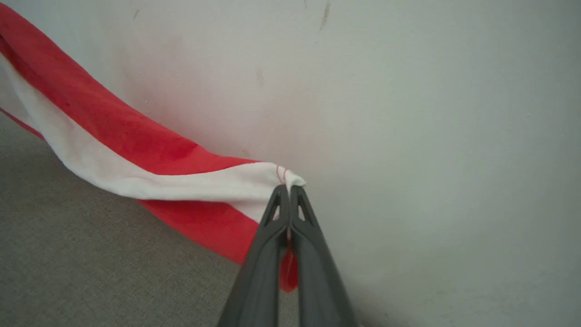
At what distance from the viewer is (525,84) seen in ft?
0.42

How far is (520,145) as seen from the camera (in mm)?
144

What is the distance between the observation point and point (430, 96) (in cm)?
15.3

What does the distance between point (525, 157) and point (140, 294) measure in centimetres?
28.3

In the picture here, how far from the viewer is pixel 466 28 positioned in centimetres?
12.8

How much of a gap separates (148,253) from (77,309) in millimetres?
55

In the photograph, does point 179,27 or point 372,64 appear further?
point 179,27

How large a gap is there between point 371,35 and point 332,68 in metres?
0.03

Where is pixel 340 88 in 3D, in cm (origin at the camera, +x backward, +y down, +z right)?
(-17.7, -7.4, 3.9)

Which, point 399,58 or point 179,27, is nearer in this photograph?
point 399,58

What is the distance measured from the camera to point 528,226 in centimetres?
16.6

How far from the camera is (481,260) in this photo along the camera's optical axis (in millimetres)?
197

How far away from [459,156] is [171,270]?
0.24 metres

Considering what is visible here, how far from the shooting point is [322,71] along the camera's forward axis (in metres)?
0.18

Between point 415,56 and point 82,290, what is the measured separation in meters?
0.27

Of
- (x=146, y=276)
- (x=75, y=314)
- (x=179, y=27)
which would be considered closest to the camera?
(x=75, y=314)

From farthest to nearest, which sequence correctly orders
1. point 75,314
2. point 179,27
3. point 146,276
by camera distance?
point 179,27
point 146,276
point 75,314

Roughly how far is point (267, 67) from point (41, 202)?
0.736 feet

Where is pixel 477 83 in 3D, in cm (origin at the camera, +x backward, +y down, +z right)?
(-13.9, -6.2, 11.8)

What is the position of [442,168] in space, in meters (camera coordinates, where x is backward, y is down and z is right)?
(-0.174, -0.010, 0.118)

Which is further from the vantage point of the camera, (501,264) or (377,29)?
(501,264)

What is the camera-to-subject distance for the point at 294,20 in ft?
0.54

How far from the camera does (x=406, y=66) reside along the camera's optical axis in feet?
0.49
